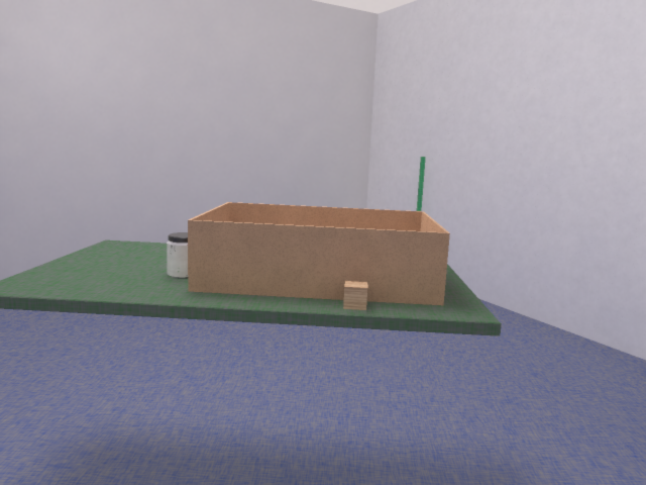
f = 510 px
Operator: Estimate depth: the block at (x=355, y=295).
Robot: approximately 110.9 centimeters
Operator: What's the depth to point (x=377, y=264)?
Robot: approximately 116.3 centimeters
Operator: how far away is the block at (x=355, y=295) from point (x=377, y=264)
Robot: approximately 10.0 centimeters
Operator: How much distance separates the camera from point (x=471, y=424)?
Robot: approximately 220.1 centimeters
Operator: Give the depth of point (x=10, y=297) relative to the camera.
Robot: approximately 110.3 centimeters
Operator: Tell me the distance from the viewpoint to point (x=422, y=223).
Robot: approximately 150.9 centimeters
Operator: Could you tell me how far apart point (x=422, y=223) and point (x=399, y=239) really are?
Robot: approximately 38.2 centimeters
